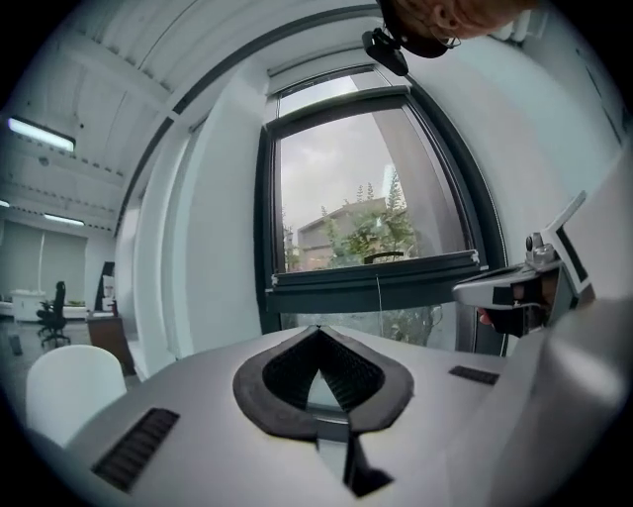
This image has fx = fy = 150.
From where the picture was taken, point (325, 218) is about 54.1cm away.
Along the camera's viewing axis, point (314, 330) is 9.5cm out.
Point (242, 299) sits 41.4cm from the camera.
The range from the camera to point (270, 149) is 57.7cm.
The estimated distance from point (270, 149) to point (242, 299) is 63.3cm.
